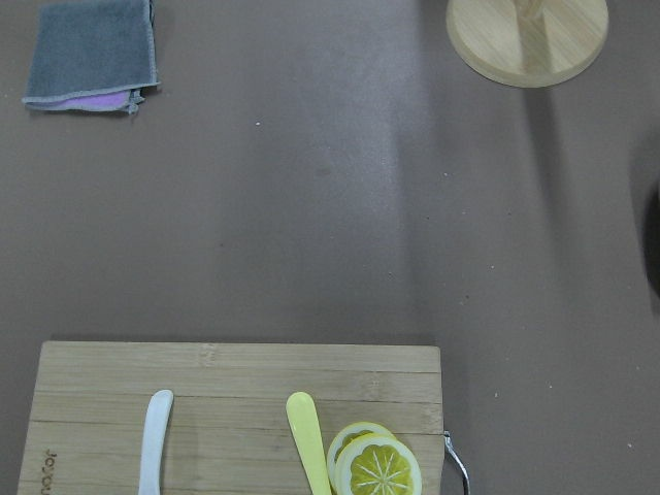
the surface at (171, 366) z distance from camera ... 383 mm
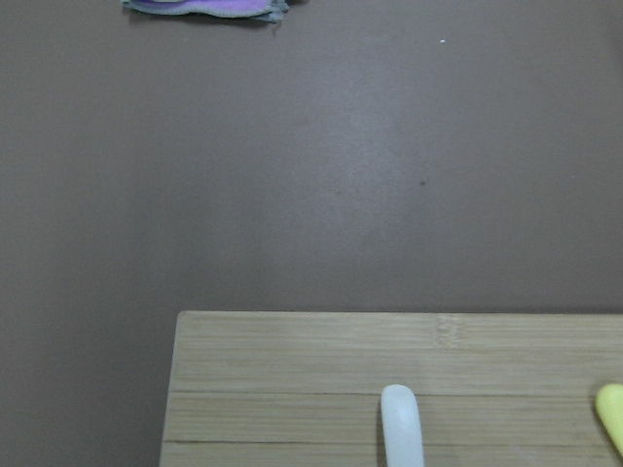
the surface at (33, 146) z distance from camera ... 296 mm
